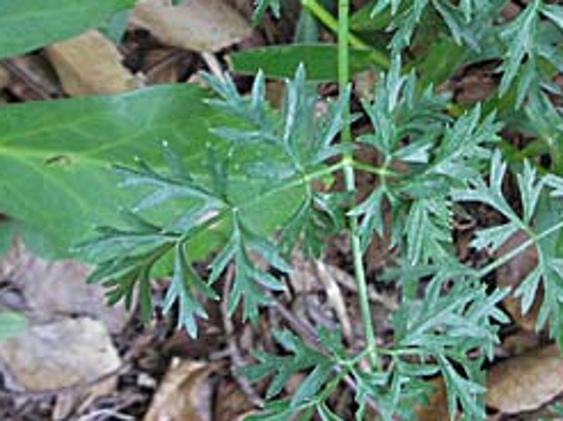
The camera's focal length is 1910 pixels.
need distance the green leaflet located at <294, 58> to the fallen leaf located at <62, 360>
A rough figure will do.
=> 0.21 meters
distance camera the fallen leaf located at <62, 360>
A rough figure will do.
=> 0.83 meters
